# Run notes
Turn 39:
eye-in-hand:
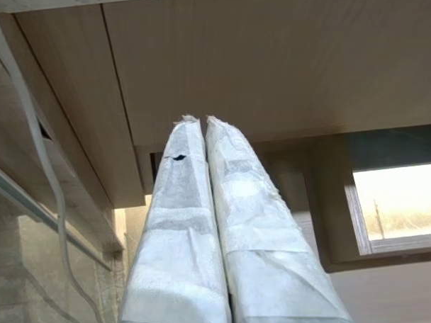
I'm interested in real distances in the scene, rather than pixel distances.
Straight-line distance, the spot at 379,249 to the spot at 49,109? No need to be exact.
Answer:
Approx. 47 centimeters
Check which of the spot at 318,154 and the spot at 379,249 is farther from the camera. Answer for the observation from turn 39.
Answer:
The spot at 318,154
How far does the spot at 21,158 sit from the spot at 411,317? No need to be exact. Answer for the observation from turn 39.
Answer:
Approx. 63 centimeters
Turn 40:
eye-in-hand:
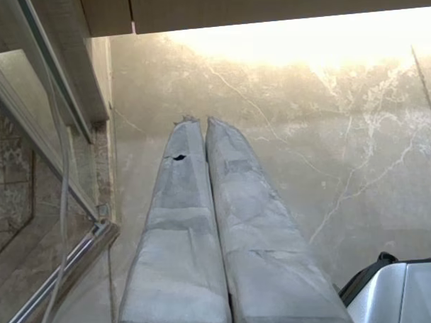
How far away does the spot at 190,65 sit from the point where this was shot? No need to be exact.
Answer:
Approx. 83 centimeters
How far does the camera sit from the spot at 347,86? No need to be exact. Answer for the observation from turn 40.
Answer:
Approx. 84 centimeters
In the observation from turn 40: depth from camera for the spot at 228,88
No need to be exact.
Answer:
Approx. 82 centimeters
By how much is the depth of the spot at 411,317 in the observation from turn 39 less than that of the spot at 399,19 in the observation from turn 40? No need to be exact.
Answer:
12 centimeters
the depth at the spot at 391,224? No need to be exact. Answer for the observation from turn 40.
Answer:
Approx. 76 centimeters
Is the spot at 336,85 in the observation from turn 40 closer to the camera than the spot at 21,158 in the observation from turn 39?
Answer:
No
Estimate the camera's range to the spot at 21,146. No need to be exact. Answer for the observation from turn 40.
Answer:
Approx. 72 centimeters
